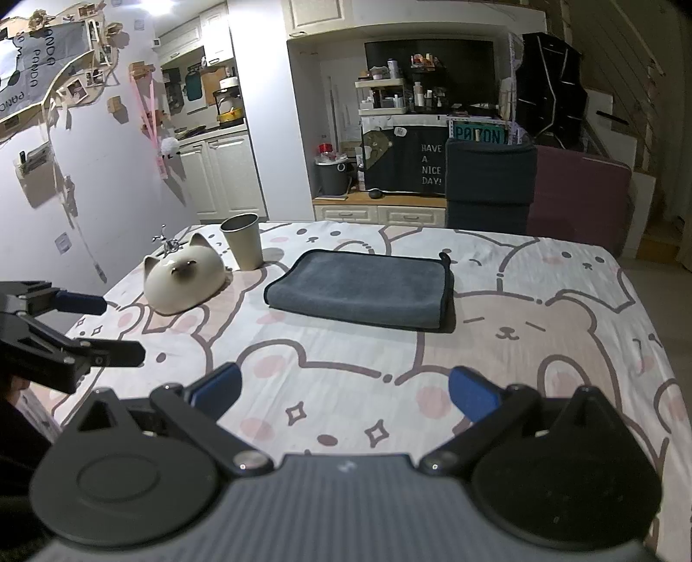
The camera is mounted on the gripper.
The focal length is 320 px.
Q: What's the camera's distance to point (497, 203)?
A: It's about 1175 mm away.
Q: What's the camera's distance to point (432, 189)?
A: It's about 2121 mm away.
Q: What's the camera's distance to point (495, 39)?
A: It's about 1543 mm away.
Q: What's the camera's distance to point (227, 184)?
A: It's about 2527 mm away.
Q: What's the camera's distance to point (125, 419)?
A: It's about 64 mm away.
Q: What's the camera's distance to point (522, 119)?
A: It's about 1507 mm away.
